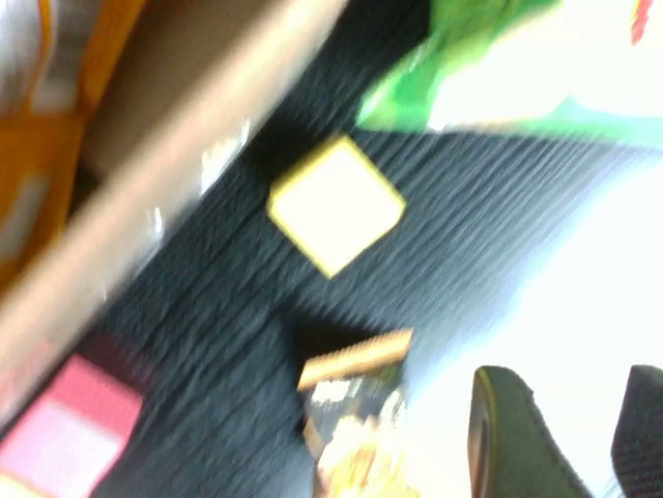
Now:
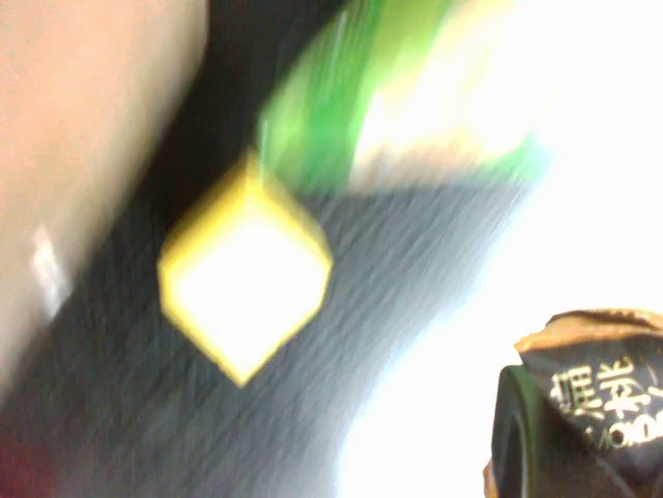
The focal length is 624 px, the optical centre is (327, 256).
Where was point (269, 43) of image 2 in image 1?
out of view
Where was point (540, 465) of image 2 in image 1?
on the gripper
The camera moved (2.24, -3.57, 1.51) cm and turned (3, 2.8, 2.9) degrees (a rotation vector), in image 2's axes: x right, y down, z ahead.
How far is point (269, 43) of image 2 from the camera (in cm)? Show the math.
Match in image 1: out of view, so can't triangulate
Depth by eye: about 22.3 cm
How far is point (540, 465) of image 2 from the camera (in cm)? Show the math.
Match in image 1: it moves with the camera, so can't triangulate
Depth by eye: about 8.0 cm
